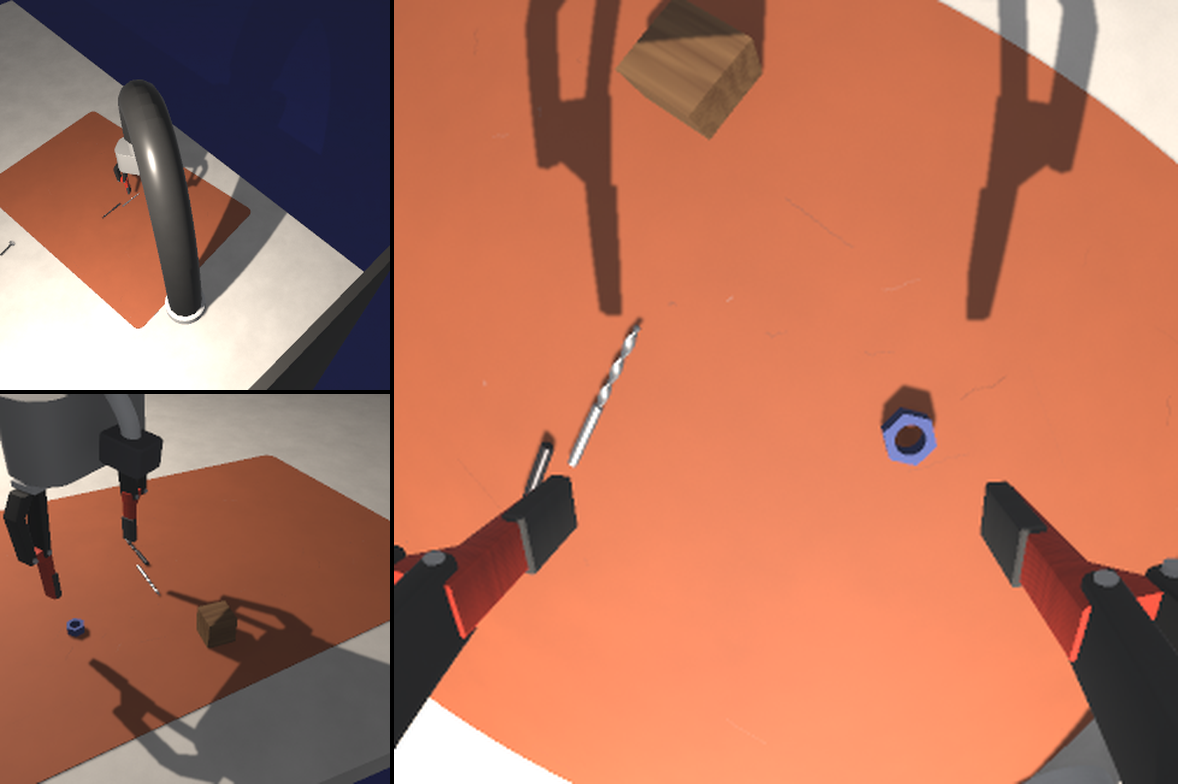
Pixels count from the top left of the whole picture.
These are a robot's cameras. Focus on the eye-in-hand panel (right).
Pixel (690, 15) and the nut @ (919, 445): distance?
The actual distance between pixel (690, 15) and the nut @ (919, 445) is close to 15 centimeters.
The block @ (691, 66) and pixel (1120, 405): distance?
The actual distance between the block @ (691, 66) and pixel (1120, 405) is close to 18 centimeters.
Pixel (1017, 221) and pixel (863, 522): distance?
The actual distance between pixel (1017, 221) and pixel (863, 522) is close to 12 centimeters.
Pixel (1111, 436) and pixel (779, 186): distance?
The actual distance between pixel (1111, 436) and pixel (779, 186) is close to 15 centimeters.
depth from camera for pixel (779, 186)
In camera coordinates, pixel (779, 186) has a depth of 16 centimeters.
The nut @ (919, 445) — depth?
The camera sees the nut @ (919, 445) at a depth of 17 centimeters.
